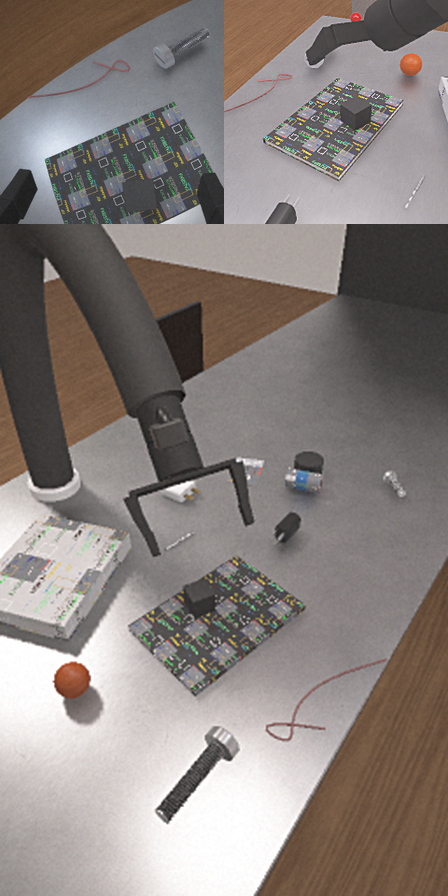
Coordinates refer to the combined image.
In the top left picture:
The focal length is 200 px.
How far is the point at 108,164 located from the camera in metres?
0.25

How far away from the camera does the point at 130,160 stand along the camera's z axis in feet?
0.81

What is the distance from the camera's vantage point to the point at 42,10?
2115 mm

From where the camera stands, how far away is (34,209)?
0.835ft

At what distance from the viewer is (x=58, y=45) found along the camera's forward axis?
5.723 feet

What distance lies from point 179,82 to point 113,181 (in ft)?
0.57

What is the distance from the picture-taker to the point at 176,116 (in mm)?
259

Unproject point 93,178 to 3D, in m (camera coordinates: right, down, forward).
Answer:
(-0.025, 0.085, 0.248)

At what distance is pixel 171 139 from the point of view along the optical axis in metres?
0.25

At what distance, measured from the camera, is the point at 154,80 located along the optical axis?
300 mm

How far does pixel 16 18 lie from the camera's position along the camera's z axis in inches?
86.30

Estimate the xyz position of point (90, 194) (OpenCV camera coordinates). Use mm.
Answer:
(-29, 104, 240)

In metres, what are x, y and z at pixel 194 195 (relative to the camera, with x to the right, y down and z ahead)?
(0.097, 0.101, 0.211)
